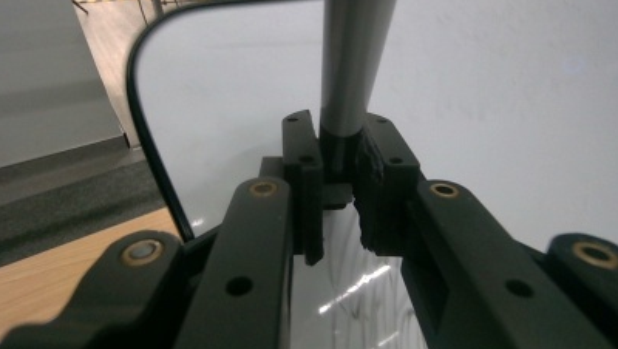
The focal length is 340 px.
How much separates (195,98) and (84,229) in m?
1.218

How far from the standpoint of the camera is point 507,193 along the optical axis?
5.95 inches

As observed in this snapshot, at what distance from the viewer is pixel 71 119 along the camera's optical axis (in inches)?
48.74

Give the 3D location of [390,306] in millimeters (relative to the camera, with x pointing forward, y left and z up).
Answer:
(116, -28, -46)

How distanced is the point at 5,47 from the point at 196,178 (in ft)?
4.457

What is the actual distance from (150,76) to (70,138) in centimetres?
144.7

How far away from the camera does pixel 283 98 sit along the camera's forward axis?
11.7cm

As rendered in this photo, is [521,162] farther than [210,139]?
Yes

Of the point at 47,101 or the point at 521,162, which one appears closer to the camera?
the point at 521,162

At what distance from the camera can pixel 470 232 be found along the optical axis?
6.6 centimetres

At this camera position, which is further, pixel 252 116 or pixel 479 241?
pixel 252 116

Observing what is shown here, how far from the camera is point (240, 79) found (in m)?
0.113

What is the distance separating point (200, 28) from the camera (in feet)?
0.367

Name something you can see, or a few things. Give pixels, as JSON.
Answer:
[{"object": "grey marker", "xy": [354, 57]}]

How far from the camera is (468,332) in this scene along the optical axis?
5.6 centimetres

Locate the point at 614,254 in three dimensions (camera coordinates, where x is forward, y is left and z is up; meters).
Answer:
(0.061, -0.057, -0.015)

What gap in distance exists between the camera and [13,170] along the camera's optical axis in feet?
3.992

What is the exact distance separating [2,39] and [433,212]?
55.79 inches
